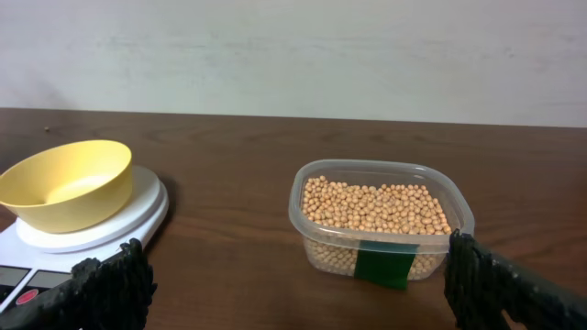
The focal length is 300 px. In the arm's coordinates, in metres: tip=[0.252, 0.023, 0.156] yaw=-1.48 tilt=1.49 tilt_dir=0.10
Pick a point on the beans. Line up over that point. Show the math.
Beans: at (376, 206)
Going straight down, the gripper lands: below the image
Gap right in the image ≈ 0.081 m
Gap up in the image ≈ 0.169 m
Image right, in the arm's axes = (cos(yaw), sin(yaw)) = (cos(-1.48), sin(-1.48)) = (0.091, -0.996)
Image up, in the arm's axes = (-sin(yaw), cos(yaw)) = (0.996, 0.091)
Move = gap right * image right + gap up * image up = 0.081 * (0.091, -0.996) + 0.169 * (0.996, 0.091) = (0.176, -0.065) m
Goal = tip + move = (0.252, 0.023) + (0.176, -0.065) = (0.428, -0.042) m
Distance to move = sqrt(0.176^2 + (-0.065)^2) = 0.188 m
Lined up before the move (within 0.02 m)? 0.188 >= 0.02, so no
